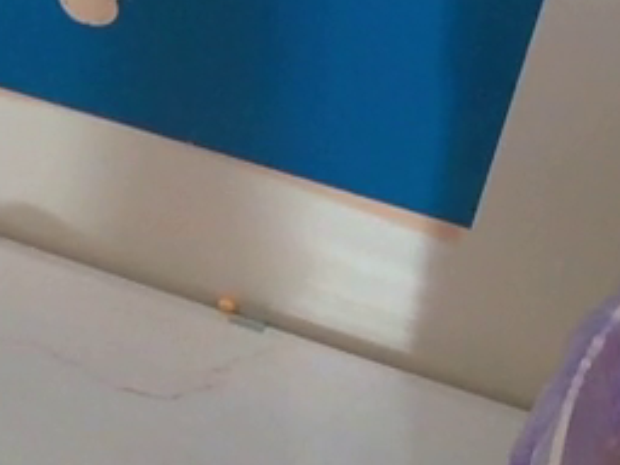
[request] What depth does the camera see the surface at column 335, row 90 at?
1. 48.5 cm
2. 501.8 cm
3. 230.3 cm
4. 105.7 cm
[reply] 1
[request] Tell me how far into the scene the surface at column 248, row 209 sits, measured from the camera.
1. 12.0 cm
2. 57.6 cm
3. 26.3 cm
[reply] 2
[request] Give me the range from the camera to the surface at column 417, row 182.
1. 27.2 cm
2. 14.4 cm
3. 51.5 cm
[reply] 3
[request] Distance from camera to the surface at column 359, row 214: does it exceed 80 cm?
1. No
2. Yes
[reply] 1
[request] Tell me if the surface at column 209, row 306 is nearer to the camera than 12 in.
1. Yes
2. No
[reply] 2
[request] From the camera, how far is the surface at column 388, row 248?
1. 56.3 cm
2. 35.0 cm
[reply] 1
